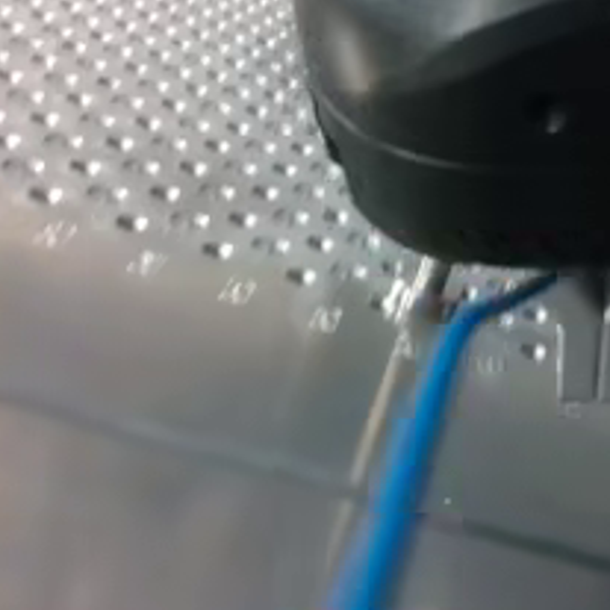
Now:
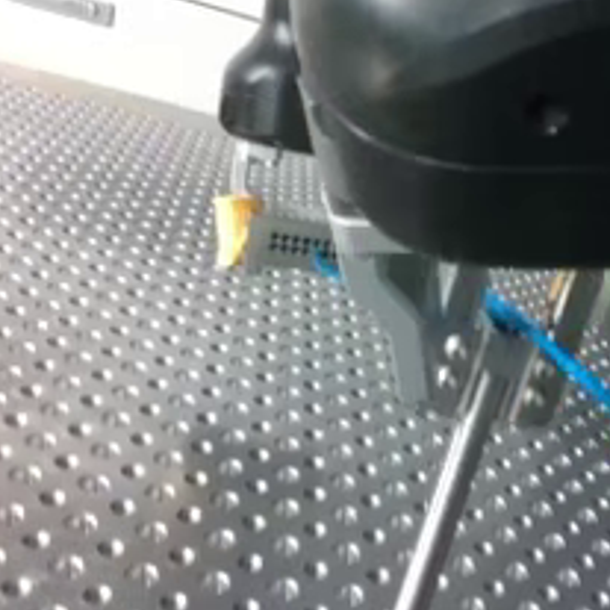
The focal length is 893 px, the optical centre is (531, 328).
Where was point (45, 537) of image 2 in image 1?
[184, 105]
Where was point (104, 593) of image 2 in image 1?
[224, 148]
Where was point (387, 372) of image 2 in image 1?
hidden
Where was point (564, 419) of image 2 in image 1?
out of view
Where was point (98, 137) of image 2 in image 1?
out of view
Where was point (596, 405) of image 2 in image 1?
out of view
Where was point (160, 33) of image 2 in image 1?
out of view
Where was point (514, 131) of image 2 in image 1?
on the gripper
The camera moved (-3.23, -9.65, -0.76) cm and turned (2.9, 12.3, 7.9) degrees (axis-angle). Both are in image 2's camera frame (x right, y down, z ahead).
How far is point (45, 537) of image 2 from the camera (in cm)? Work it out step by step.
In image 1: (184, 105)
Lens distortion: small
Without the rotation = (184, 105) rotated by (-2.9, -12.3, -7.9) degrees = (-84, 198)
Disparity in y = 198 - 537 = -339 px
Pixels from centre = 198 - 328 = -130 px
Depth = (focal length × move down - pixels from centre × move ahead) / disparity = (893 × (-9.65) - (-130) × (-0.76)) / (-339) = (-8617.45 - 98.8) / (-339) = -8716.25 / (-339) = 25.7 cm
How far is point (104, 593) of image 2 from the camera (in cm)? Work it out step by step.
In image 1: (224, 148)
Lens distortion: small
Without the rotation = (224, 148) rotated by (-2.9, -12.3, -7.9) degrees = (-29, 240)
Disparity in y = 240 - 593 = -353 px
Pixels from centre = 240 - 328 = -88 px
Depth = (focal length × move down - pixels from centre × move ahead) / disparity = (893 × (-9.65) - (-88) × (-0.76)) / (-353) = (-8617.45 - 66.88) / (-353) = -8684.33 / (-353) = 24.6 cm
